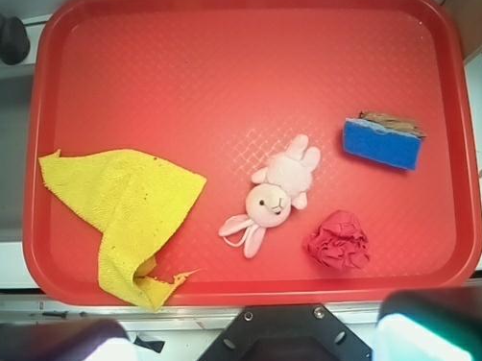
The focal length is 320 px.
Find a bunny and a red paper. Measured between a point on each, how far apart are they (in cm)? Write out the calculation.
Bunny: at (274, 195), depth ≈ 25.1 cm
Red paper: at (337, 241), depth ≈ 25.5 cm
Gap across the image ≈ 6.3 cm
Depth gap = 25.5 - 25.1 = 0.4 cm
Total distance = √(gap across the image² + depth gap²) = √(6.3² + 0.4²) = 6.3 cm
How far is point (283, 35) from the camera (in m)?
0.304
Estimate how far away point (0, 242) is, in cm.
28.6
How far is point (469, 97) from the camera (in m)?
0.290
